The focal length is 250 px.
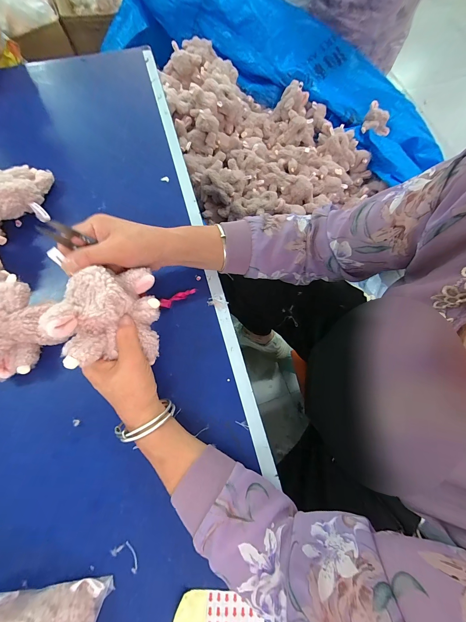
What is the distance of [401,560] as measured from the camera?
0.629ft

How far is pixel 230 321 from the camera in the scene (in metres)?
0.37

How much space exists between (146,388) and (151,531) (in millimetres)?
175

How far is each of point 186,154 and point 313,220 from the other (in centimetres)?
69.1

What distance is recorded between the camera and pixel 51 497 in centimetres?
30.7

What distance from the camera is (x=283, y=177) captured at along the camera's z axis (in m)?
0.89

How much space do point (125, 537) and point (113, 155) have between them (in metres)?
0.58

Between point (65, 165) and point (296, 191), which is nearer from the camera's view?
point (65, 165)

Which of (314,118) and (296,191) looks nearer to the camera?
(296,191)

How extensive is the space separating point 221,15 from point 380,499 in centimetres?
149.1

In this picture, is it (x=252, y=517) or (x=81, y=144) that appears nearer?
(x=252, y=517)

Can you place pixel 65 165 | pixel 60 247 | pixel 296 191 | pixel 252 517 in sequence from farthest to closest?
pixel 296 191 > pixel 65 165 > pixel 60 247 > pixel 252 517

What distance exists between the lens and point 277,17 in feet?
2.92

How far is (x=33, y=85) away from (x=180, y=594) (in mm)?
899

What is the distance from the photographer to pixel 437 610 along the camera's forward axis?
16.1 cm

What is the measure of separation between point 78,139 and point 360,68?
1056 mm

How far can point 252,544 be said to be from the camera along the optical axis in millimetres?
237

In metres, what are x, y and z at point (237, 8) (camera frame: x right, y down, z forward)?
(0.015, -1.072, 0.891)

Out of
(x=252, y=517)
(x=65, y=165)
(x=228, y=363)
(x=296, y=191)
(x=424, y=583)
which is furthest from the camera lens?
(x=296, y=191)

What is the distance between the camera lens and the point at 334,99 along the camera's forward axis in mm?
952

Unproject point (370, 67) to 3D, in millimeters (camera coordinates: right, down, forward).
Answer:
(533, -942, 974)

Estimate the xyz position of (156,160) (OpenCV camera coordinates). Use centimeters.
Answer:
(-14.0, -27.5, 46.0)

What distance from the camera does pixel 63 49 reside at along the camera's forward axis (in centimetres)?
97.4
